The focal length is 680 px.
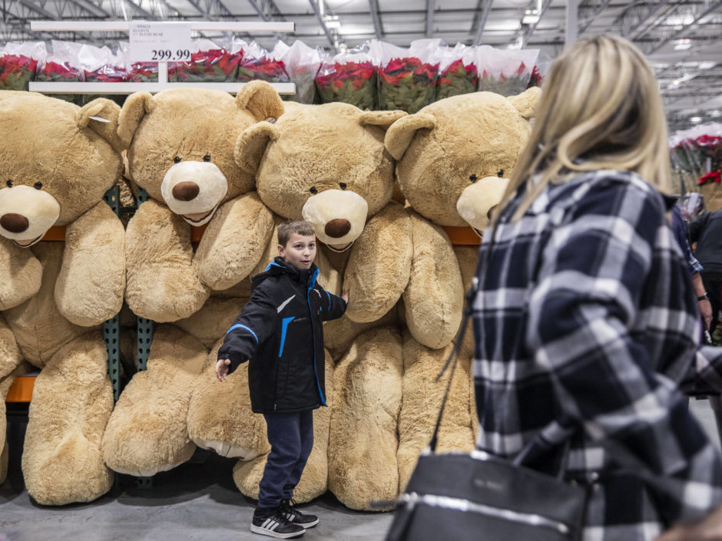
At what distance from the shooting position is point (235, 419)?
111 inches

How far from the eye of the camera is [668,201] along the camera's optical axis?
1.08 meters

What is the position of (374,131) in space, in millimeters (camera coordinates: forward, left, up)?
(2894, -58, 594)

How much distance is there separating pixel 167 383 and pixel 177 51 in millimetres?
1551

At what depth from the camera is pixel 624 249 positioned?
0.91 m

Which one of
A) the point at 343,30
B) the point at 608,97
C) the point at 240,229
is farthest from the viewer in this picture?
the point at 343,30

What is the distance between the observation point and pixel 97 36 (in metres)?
14.1

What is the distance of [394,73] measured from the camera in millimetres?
3075

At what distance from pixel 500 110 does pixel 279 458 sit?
167 centimetres

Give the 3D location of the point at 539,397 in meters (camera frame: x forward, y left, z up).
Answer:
(1.01, -0.27, -0.19)

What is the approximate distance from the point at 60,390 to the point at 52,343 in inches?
9.0

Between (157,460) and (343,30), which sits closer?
(157,460)

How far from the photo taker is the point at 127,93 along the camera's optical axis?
327 cm

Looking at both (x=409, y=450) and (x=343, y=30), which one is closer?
(x=409, y=450)

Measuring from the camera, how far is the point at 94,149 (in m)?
2.97

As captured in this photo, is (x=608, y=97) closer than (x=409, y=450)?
Yes

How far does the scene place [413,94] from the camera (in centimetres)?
311

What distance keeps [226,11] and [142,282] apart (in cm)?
1050

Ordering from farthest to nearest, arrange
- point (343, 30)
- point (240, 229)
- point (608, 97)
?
point (343, 30), point (240, 229), point (608, 97)

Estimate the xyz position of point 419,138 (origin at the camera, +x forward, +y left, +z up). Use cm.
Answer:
(282, -24, 55)

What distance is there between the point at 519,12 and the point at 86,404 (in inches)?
426

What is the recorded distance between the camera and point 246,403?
9.41 ft

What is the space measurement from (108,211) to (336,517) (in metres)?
1.69
